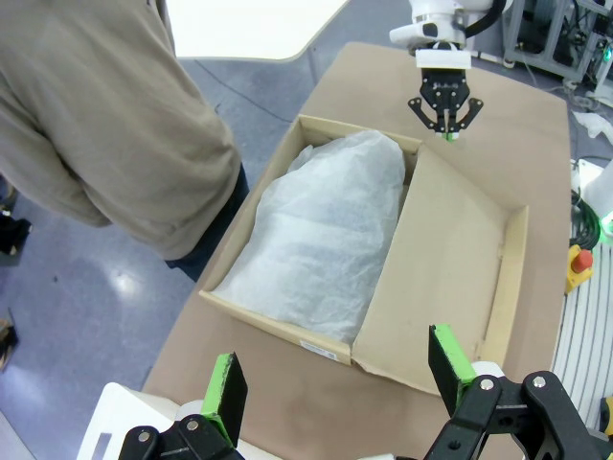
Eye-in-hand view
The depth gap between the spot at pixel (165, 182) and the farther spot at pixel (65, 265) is 121.5 cm.
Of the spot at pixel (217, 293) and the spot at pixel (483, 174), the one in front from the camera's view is the spot at pixel (217, 293).
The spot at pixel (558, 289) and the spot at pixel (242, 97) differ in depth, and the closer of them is the spot at pixel (558, 289).
